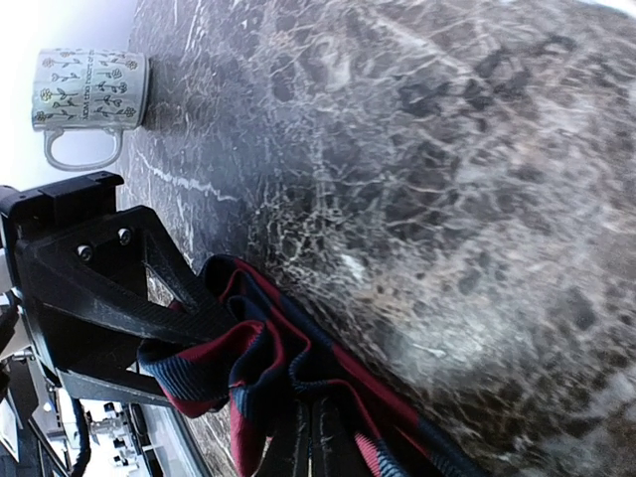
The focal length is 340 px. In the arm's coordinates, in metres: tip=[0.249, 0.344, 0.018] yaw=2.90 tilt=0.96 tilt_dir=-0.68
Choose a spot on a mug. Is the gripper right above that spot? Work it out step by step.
Mug: pixel (84, 88)
Spot straight below the gripper: (309, 411)
Offset right in the image ≈ -0.261 m
Offset up in the image ≈ 0.178 m
Image right, in the arm's axes = (cos(yaw), sin(yaw)) = (cos(2.90), sin(2.90)) = (-0.971, 0.239)
Image up, in the arm's axes = (-sin(yaw), cos(yaw)) = (-0.239, -0.971)
Move = offset right * image right + offset up * image up = -0.261 * (-0.971, 0.239) + 0.178 * (-0.239, -0.971) = (0.211, -0.235) m
Target = tip + move = (0.249, 0.344) + (0.211, -0.235) = (0.460, 0.109) m
Distance to move = sqrt(0.211^2 + (-0.235)^2) = 0.316 m
Lined up (within 0.02 m)? 0.316 >= 0.02, so no
